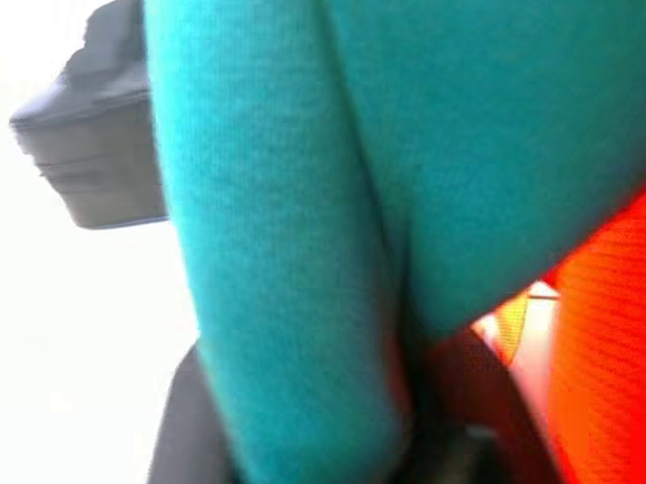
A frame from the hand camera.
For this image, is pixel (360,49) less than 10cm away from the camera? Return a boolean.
true
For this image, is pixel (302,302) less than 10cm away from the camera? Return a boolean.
true
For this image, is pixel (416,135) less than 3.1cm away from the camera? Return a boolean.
false
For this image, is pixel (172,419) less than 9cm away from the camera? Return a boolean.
true
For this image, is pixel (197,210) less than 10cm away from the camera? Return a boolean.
true
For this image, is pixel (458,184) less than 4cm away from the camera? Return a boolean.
false
